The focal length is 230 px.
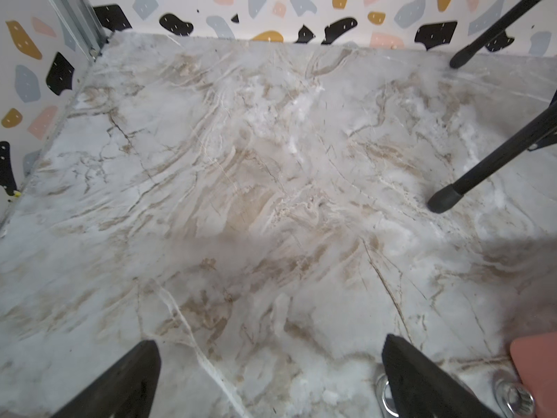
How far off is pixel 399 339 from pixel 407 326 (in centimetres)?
11.2

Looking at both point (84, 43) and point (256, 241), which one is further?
point (84, 43)

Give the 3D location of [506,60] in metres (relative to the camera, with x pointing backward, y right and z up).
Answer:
(-0.349, 0.322, 0.196)

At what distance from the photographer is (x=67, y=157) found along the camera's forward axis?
0.770 feet

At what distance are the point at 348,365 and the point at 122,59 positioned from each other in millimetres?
416

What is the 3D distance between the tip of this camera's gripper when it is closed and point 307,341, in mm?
90

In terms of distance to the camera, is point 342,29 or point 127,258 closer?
point 127,258

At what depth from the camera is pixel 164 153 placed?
0.242m

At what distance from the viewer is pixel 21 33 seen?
0.278 m

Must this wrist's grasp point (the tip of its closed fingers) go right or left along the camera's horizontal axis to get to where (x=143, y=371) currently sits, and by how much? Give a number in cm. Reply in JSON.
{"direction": "left", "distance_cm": 4.6}

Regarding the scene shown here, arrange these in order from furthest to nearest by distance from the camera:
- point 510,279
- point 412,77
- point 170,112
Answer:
point 412,77, point 170,112, point 510,279

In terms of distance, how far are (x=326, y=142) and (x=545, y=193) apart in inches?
8.81

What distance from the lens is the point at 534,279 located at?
7.99 inches

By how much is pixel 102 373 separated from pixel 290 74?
33.9cm

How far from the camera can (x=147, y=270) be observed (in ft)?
0.615

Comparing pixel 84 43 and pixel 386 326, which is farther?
pixel 84 43

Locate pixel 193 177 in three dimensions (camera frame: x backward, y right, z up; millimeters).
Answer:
(-230, -84, 28)

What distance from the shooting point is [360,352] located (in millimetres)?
170

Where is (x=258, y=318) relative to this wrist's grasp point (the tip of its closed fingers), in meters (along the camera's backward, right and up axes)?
(-0.083, -0.013, -0.025)

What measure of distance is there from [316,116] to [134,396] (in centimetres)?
27.1

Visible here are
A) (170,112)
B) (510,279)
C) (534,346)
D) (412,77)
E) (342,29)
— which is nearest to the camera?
(534,346)

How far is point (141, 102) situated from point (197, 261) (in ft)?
0.662

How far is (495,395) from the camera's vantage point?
0.534ft

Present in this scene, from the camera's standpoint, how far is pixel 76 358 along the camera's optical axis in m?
0.157

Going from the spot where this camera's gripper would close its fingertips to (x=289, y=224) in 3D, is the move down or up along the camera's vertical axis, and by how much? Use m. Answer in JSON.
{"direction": "up", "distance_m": 0.040}

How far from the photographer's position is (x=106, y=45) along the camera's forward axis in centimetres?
32.9

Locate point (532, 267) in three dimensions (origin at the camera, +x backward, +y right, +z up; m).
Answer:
(-0.208, 0.220, -0.048)
